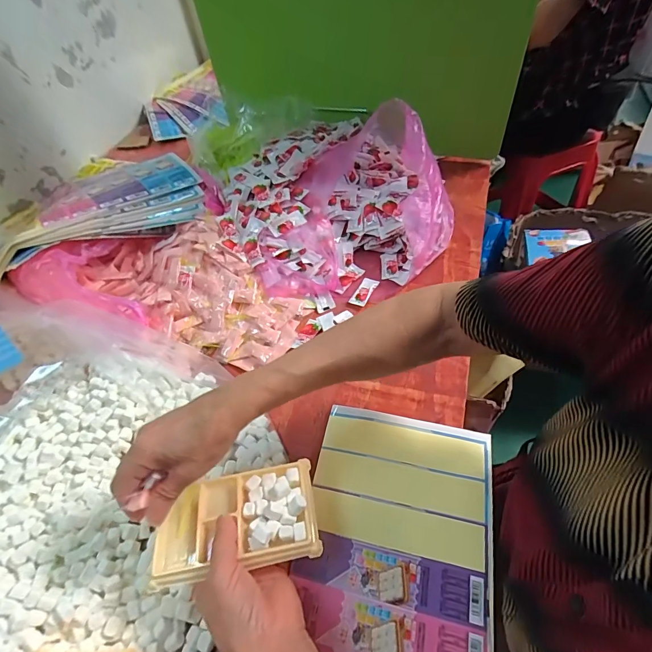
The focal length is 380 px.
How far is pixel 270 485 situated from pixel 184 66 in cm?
134.6

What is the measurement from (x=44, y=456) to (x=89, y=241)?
320 mm

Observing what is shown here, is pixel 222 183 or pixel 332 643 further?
pixel 222 183

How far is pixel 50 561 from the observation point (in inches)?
13.67

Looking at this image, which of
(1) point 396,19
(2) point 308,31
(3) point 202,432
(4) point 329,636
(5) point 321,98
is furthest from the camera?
(5) point 321,98

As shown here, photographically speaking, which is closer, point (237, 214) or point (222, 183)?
point (237, 214)

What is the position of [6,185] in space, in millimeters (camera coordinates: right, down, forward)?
(-663, -292, 787)

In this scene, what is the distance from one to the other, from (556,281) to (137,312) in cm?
49.4

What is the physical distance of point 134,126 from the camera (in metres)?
1.022

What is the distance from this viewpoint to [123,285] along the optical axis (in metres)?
0.602

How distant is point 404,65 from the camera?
66.7 centimetres

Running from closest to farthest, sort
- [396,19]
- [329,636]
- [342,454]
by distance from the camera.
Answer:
[329,636] < [342,454] < [396,19]

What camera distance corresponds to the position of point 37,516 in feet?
1.259

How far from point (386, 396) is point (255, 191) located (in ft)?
1.324

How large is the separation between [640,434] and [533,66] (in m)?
1.081

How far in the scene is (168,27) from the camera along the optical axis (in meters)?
1.105

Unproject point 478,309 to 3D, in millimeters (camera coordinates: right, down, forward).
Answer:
(119, -13, 296)

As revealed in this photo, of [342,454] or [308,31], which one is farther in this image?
[308,31]

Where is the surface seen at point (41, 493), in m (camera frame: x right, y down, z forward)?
(-0.300, 0.177, 0.399)

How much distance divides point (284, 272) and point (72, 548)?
1.315ft

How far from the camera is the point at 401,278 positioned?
0.560 metres

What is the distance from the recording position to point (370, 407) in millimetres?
447

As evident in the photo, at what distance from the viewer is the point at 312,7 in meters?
0.578
